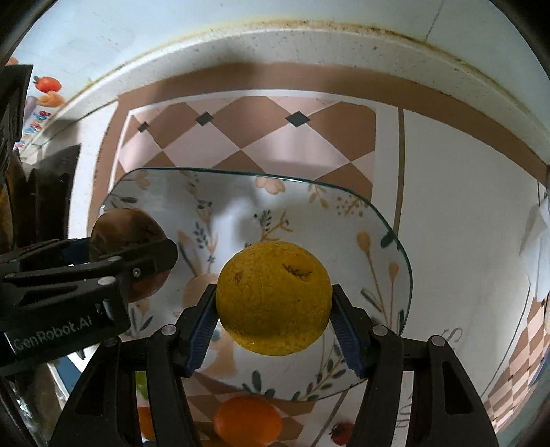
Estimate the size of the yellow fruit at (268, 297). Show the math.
Real size: about 5.1 cm
Edge pixels: (215, 293), (331, 303)
Size in the image = sqrt((331 - 215)^2 + (303 - 293)^2) = 116 px
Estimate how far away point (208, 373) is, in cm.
14.1
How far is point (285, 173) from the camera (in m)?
0.151
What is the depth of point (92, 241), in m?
0.097
